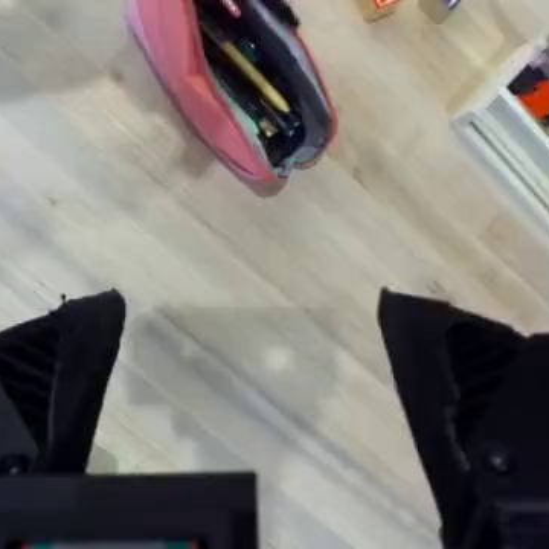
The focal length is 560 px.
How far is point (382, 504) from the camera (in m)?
0.57
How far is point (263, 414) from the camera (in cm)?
54.5
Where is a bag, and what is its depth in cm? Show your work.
Pixel: (260, 113)
Endpoints: (181, 108), (301, 42)
Apparent span = sqrt((301 - 181)^2 + (108 - 42)^2) = 137 px
Actual span: about 12.1 cm
Distance from the camera = focal length * actual span / apparent span = 560 * 12.1 / 137 = 49.5 cm
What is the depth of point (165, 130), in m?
0.53
